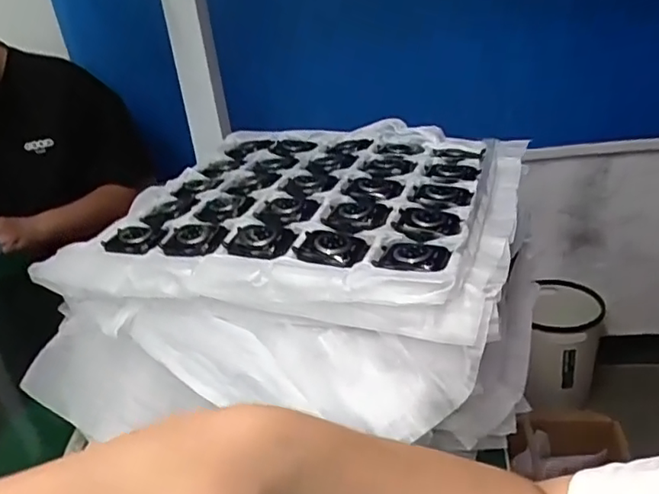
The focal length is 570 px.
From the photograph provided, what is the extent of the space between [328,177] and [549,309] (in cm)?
73.2

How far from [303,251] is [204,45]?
367 mm

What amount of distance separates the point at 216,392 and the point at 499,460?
7.95 inches

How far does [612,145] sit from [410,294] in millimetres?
746

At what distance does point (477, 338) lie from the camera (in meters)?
0.337

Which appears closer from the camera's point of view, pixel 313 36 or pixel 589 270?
pixel 313 36

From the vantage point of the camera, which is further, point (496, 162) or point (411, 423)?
point (496, 162)

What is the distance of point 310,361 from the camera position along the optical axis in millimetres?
371

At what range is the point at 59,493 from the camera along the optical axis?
12.0 cm

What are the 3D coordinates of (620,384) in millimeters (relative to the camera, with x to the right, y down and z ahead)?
(622, 294, 1227)

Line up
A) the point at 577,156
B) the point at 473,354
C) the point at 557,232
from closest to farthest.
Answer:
1. the point at 473,354
2. the point at 577,156
3. the point at 557,232

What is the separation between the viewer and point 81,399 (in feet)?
1.358

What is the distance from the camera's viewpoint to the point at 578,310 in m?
1.072

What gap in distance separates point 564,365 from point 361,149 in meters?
0.796

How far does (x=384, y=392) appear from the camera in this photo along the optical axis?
1.150 ft

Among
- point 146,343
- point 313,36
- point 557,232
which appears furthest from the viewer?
point 557,232

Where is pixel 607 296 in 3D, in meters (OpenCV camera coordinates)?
(0.563, 0.100, 1.162)

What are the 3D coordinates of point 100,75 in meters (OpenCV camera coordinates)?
(-0.459, -0.343, 1.150)

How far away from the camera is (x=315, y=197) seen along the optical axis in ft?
1.474

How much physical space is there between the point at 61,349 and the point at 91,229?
23.40 inches

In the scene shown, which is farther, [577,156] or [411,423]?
[577,156]

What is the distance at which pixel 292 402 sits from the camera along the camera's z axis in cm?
35.9

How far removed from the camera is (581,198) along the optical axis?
1034 mm
